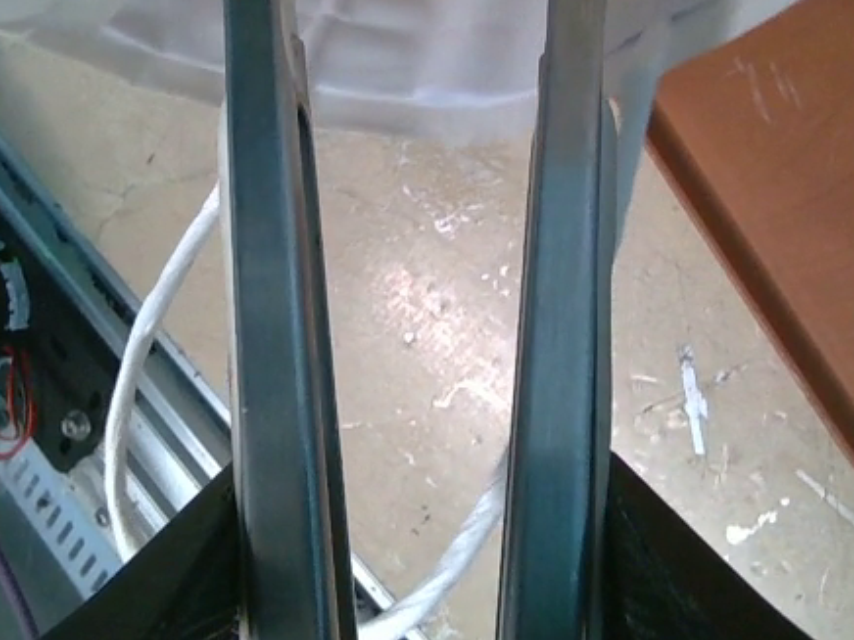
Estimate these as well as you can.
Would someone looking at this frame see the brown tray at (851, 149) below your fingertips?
no
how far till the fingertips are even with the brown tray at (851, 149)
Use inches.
6 in
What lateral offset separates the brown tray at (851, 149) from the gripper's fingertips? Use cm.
right: 13 cm
